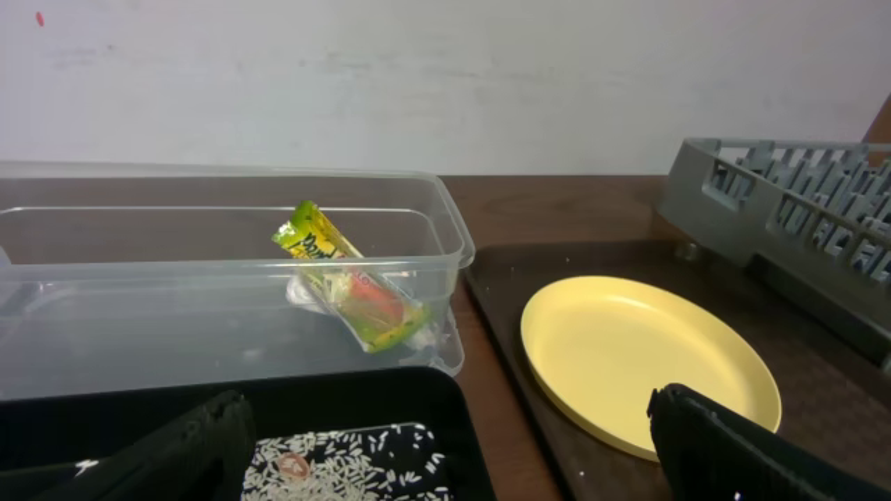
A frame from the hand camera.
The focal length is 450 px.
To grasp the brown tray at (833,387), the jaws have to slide right.
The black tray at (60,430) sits 9.6in from the gripper's fingertips.
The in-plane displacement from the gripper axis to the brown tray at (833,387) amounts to 11.9in to the right and 7.0in down.
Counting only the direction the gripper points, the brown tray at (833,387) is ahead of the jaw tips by 7.8in.
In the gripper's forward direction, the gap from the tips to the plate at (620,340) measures 9.0in.
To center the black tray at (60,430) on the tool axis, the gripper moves 7.8in to the left and 4.3in down.
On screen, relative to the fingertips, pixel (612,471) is lower.
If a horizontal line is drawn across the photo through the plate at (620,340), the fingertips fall below it.
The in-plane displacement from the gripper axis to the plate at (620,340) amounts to 5.5in to the right and 6.1in down.
